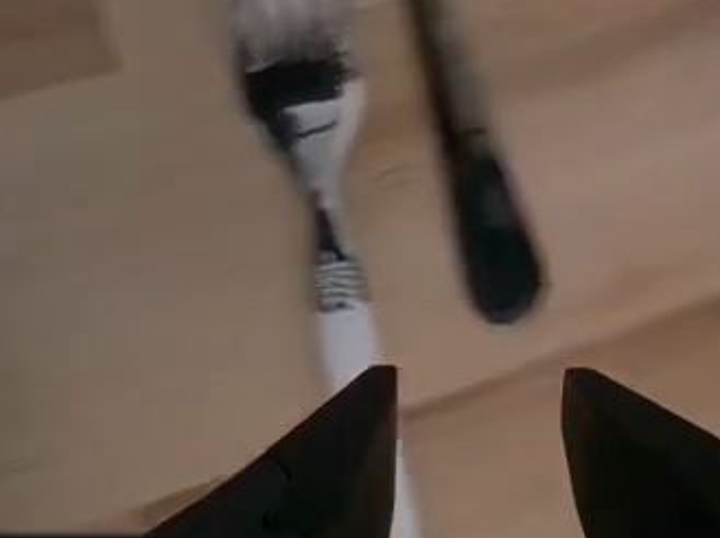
If things can only be pushed rightward in the camera's view, which of the black fork seen at (x=456, y=141) or the white fork seen at (x=322, y=228) should be pushed to widen the gap between them?
Answer: the black fork
If sunlight bounced off a mirror at the black fork seen at (x=456, y=141) and landed on the white fork seen at (x=322, y=228), which way in the frame would the reflected light travel, right or left?
Answer: left
